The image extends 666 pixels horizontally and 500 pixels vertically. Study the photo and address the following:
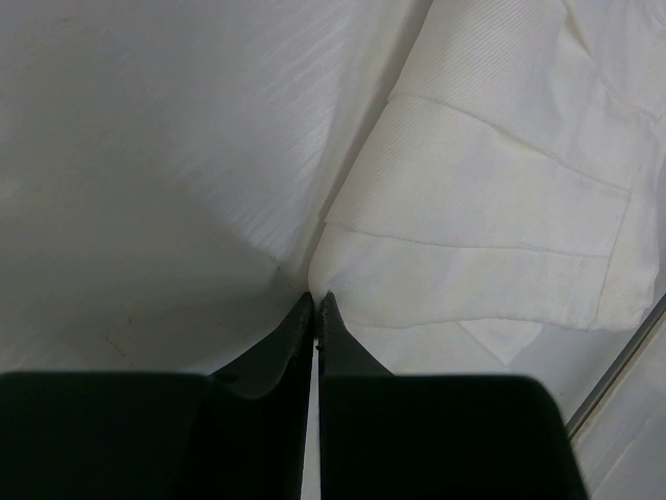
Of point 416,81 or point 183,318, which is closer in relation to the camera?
point 183,318

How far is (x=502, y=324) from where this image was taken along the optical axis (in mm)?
222

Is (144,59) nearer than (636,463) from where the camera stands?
Yes

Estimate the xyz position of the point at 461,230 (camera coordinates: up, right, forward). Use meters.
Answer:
(0.008, 0.056, 0.176)

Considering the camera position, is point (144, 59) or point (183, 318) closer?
point (144, 59)

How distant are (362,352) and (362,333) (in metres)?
0.074

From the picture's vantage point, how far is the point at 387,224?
0.151 m

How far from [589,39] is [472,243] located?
0.354 ft

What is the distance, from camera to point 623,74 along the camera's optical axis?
0.688 feet

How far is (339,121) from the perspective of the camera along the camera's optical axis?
0.131 m

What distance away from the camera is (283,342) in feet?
0.322

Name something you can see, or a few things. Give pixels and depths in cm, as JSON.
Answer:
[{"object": "skirt", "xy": [489, 208], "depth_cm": 18.4}]

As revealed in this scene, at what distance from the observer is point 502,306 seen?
21.3cm

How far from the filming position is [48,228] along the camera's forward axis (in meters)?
0.097

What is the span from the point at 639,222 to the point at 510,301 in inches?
5.24

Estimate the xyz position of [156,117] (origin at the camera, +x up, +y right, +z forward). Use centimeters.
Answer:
(3.3, -4.3, 10.2)

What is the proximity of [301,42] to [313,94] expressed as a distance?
14 millimetres

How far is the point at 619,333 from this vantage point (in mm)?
321
